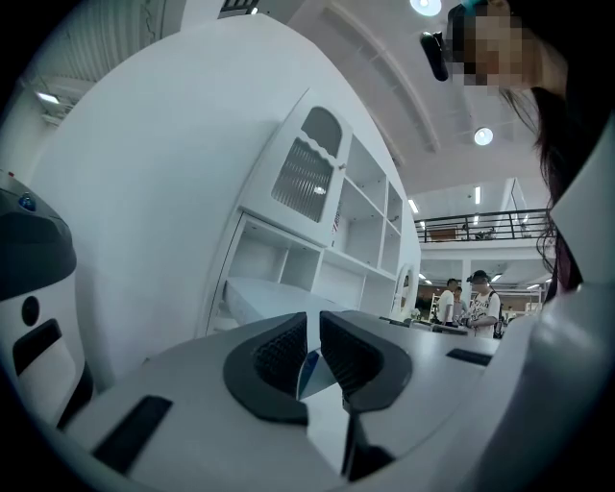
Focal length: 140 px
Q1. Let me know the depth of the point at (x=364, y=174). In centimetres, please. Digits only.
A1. 89.8

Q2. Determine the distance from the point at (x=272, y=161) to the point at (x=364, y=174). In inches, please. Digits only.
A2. 29.6

